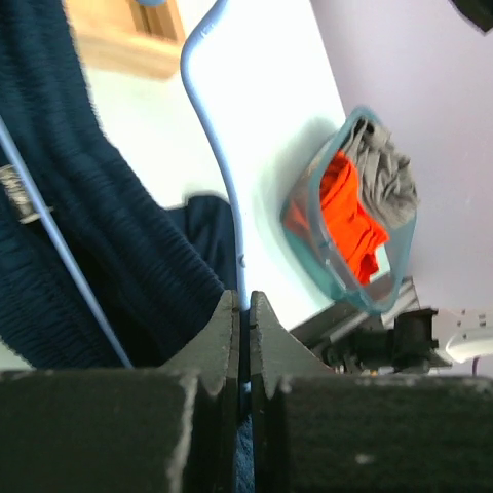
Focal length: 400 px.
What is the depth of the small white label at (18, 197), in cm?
18.4
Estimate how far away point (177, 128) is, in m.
0.486
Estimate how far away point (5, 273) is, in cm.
17.0
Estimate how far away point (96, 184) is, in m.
0.184
